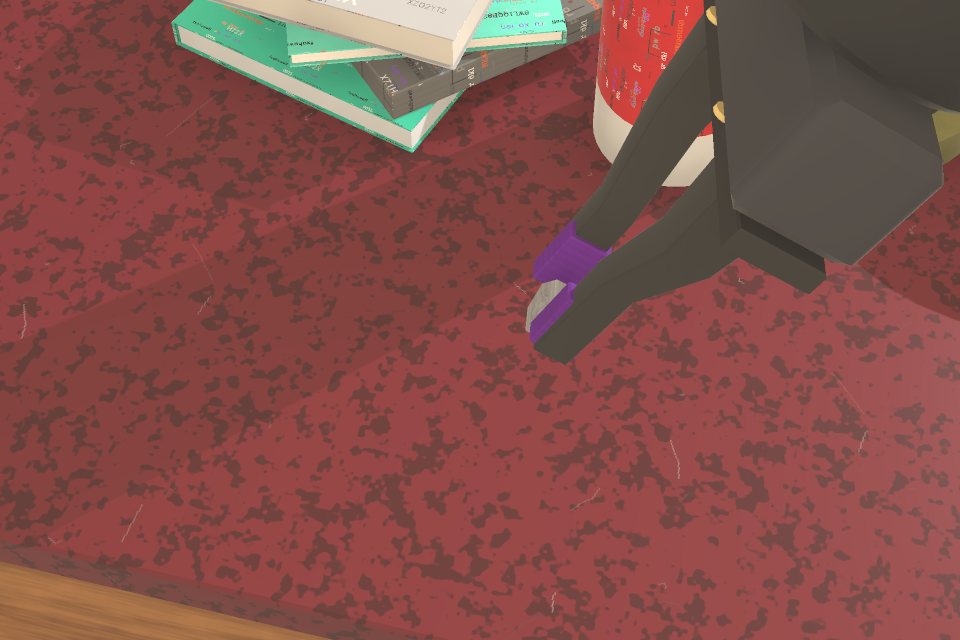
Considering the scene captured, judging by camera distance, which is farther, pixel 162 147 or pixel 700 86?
pixel 162 147

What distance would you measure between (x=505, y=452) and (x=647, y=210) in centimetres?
17.1

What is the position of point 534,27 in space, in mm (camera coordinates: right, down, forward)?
(30, -161, 858)

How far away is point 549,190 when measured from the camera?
0.854 meters

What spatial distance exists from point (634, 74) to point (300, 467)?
262 mm

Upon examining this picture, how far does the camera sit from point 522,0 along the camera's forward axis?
87.0 centimetres

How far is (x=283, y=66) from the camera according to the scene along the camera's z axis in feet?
2.898

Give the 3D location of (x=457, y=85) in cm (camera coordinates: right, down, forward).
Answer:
(-1.3, -13.1, 86.6)

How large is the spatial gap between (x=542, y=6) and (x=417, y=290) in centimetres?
18.1

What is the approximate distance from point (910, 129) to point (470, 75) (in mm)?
602

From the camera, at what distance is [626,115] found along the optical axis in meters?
0.826

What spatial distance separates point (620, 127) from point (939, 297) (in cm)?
19.0

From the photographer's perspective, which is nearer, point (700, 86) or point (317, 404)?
point (700, 86)

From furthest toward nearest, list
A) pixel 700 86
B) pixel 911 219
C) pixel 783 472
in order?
pixel 911 219 > pixel 783 472 > pixel 700 86

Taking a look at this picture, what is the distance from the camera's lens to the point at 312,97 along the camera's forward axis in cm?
88.7

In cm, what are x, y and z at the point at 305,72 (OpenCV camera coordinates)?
(-9.9, -14.0, 88.1)

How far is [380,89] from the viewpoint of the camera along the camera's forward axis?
85.6 cm

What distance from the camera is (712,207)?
30.7 cm

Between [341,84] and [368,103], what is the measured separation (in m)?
0.022

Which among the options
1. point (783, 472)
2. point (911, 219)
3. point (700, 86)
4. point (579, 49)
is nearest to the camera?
point (700, 86)

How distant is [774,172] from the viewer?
0.278 m

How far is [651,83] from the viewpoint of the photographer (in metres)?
0.796

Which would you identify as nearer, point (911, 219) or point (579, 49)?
point (911, 219)
